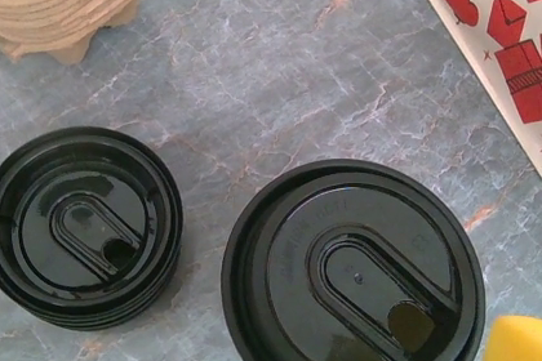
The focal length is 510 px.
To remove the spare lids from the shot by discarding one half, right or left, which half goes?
Left.
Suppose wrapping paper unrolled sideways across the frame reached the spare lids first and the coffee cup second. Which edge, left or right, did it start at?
Left.
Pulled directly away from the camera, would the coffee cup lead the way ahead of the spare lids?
No.
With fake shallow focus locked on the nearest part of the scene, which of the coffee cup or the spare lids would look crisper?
The coffee cup.
